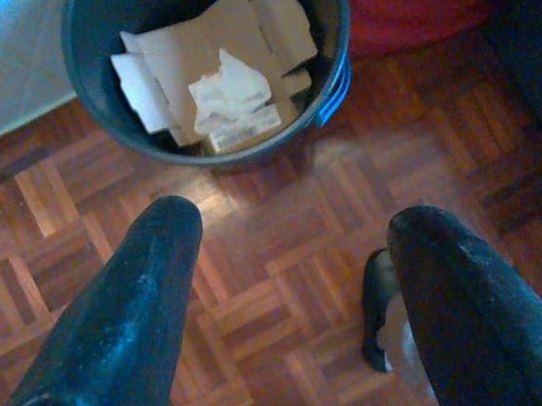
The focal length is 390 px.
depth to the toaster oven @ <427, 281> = Can't see any toaster oven
the crumpled white tissue distance from lens = 19.4 inches
